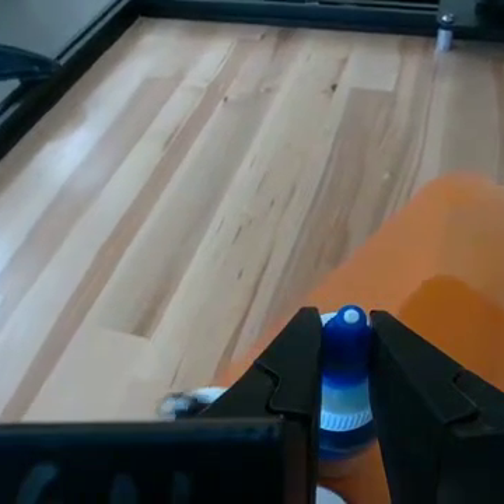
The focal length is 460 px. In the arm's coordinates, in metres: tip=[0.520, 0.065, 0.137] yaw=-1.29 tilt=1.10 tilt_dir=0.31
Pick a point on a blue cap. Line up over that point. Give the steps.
Blue cap: pixel (349, 336)
Spot straight below the gripper: (354, 481)
Error right in the image ≈ -0.002 m
Error up in the image ≈ -0.006 m (measured parallel to the ground, though from here the point appears above the landing spot)
Image right, in the arm's axes = (cos(yaw), sin(yaw)) = (cos(-1.29), sin(-1.29)) = (0.277, -0.961)
Image up, in the arm's axes = (-sin(yaw), cos(yaw)) = (0.961, 0.277)
Move = error right × image right + error up × image up = -0.002 × (0.277, -0.961) + (-0.006) × (0.961, 0.277) = (-0.006, 0.000) m
Target = tip + move = (0.520, 0.065) + (-0.006, 0.000) = (0.514, 0.065) m
Distance to move = √((-0.006)² + 0.000²) = 0.006 m
Lined up before the move (within 0.02 m)? 0.006 < 0.02, so yes
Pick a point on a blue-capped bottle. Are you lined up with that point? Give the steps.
Blue-capped bottle: pixel (343, 367)
Spot straight below the gripper: (354, 481)
Error right in the image ≈ -0.003 m
Error up in the image ≈ -0.010 m (measured parallel to the ground, though from here the point appears above the landing spot)
Image right, in the arm's axes = (cos(yaw), sin(yaw)) = (cos(-1.29), sin(-1.29)) = (0.277, -0.961)
Image up, in the arm's axes = (-sin(yaw), cos(yaw)) = (0.961, 0.277)
Move = error right × image right + error up × image up = -0.003 × (0.277, -0.961) + (-0.010) × (0.961, 0.277) = (-0.010, 0.000) m
Target = tip + move = (0.520, 0.065) + (-0.010, 0.000) = (0.510, 0.065) m
Distance to move = √((-0.010)² + 0.000²) = 0.010 m
Lined up (within 0.02 m)? 0.010 < 0.02, so yes
